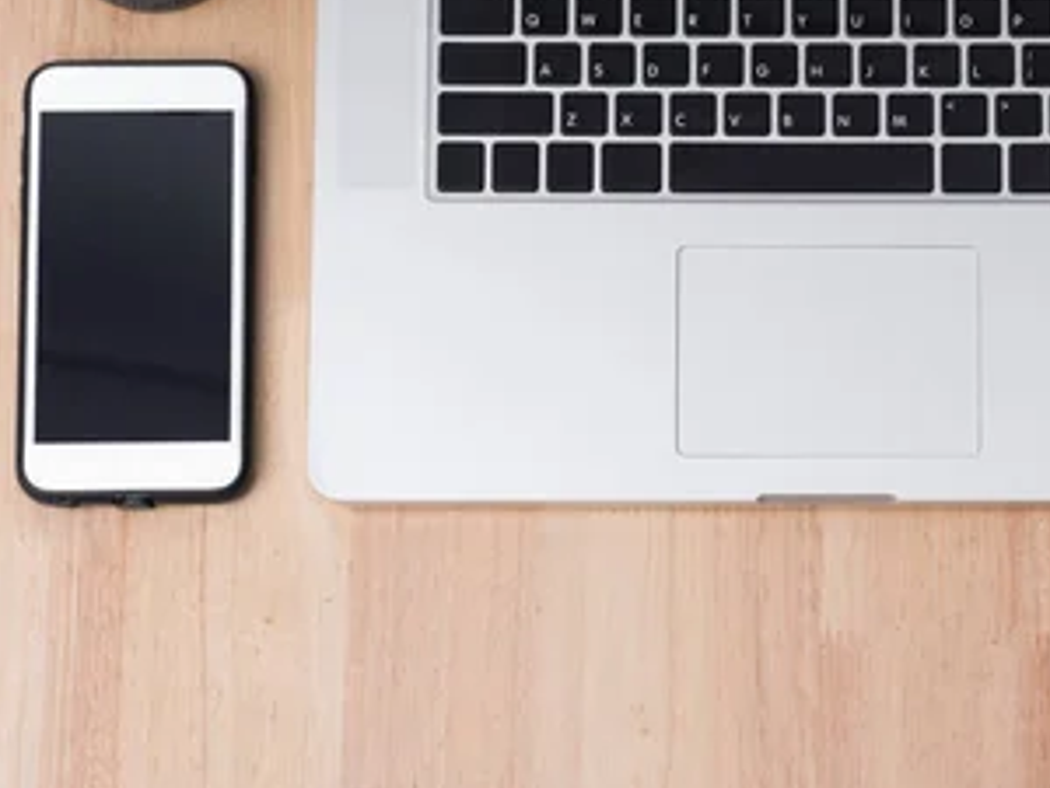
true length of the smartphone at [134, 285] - 15.3 cm.
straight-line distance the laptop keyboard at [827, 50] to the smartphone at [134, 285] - 25.5 cm.
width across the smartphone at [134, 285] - 7.8 cm.
